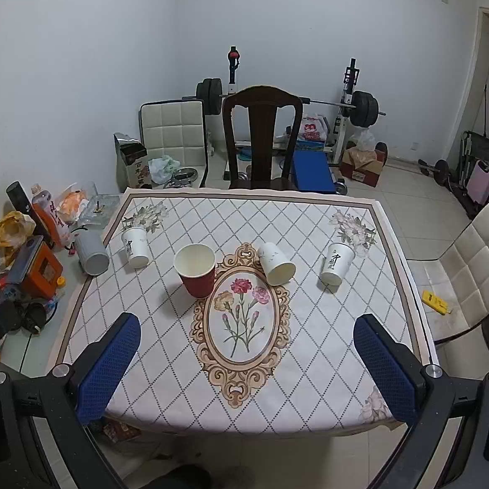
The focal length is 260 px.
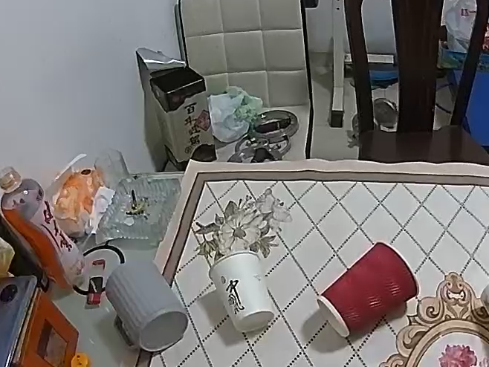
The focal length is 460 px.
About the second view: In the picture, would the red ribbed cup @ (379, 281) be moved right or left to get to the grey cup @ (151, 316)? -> left
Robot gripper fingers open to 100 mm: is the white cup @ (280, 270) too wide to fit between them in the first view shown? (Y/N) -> N
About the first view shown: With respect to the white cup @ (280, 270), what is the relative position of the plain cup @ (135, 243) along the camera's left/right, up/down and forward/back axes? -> left 347 mm, up 58 mm, forward 42 mm
